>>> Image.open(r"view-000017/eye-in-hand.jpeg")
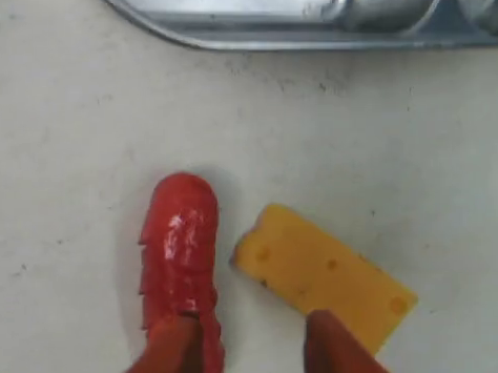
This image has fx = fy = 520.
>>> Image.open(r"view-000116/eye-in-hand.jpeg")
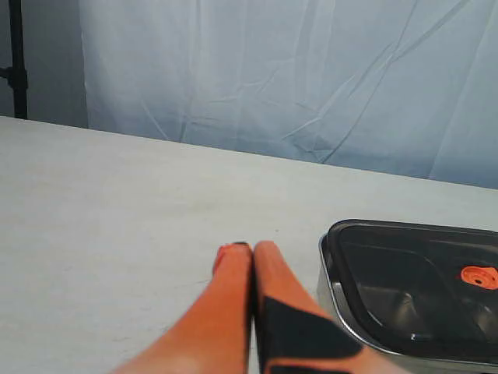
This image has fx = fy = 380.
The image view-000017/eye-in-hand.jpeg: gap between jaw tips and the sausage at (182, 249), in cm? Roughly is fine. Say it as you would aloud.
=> seven centimetres
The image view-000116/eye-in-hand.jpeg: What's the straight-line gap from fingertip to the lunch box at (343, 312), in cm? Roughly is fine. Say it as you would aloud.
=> twenty centimetres
